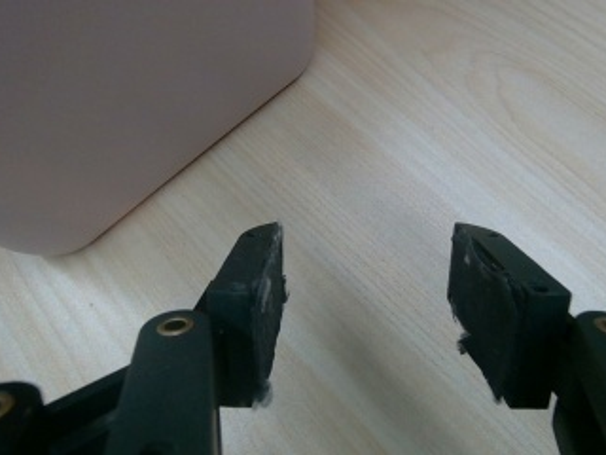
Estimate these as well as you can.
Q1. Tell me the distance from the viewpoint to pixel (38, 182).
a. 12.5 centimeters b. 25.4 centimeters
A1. a

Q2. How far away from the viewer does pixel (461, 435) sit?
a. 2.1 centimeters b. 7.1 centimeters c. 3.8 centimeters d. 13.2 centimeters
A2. d

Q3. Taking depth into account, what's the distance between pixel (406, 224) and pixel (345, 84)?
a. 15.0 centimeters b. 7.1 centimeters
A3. b

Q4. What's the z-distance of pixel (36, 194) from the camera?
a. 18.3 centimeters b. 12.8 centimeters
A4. b

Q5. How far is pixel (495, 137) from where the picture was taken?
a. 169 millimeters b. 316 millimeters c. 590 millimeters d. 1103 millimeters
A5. a

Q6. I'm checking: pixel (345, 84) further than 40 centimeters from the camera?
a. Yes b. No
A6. b

